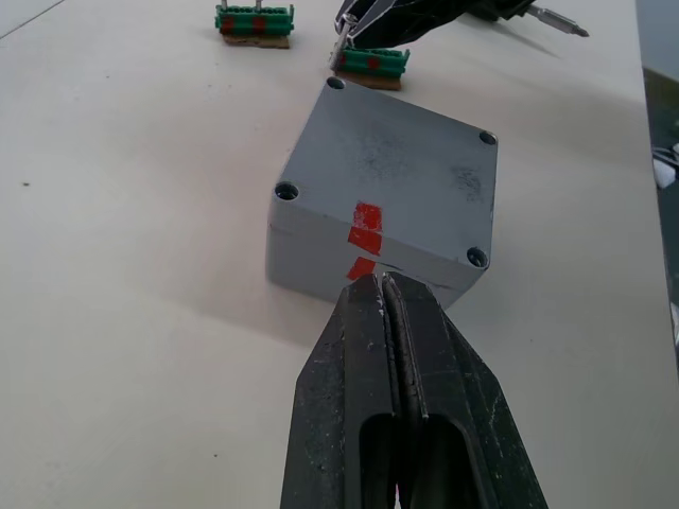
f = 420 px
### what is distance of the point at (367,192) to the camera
14.2 cm

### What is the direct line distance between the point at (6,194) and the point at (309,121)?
13.0 cm

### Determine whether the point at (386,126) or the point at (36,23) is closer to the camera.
the point at (386,126)

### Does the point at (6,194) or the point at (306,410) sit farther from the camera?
the point at (6,194)

